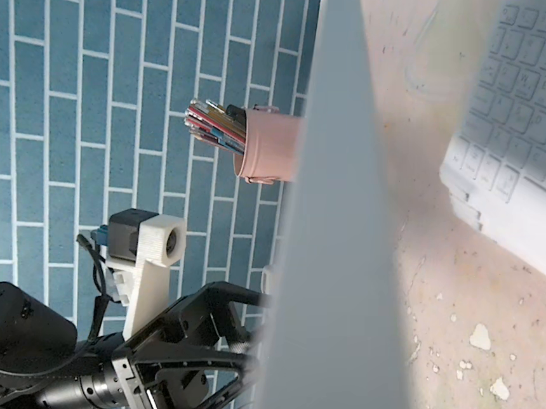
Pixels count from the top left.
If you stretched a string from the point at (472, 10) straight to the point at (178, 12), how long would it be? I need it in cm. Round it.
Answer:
48 cm
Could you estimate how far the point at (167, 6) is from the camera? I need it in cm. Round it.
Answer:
67 cm
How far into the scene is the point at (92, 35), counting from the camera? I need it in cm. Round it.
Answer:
66 cm
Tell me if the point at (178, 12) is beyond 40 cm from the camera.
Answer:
yes
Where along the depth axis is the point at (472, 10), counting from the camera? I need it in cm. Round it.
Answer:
32 cm
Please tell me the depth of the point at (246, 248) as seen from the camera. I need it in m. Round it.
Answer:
0.79 m
